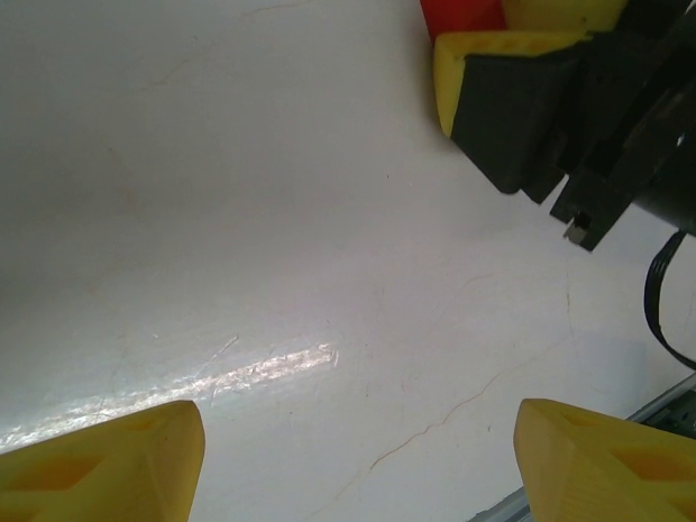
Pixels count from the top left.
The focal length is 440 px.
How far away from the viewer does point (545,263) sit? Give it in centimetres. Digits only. 26.4
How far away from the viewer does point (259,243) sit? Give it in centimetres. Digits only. 15.5
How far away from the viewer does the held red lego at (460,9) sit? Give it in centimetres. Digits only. 17.9
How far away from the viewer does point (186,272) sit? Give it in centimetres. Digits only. 14.2
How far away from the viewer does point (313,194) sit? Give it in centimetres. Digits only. 16.6
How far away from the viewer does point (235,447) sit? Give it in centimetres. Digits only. 16.1
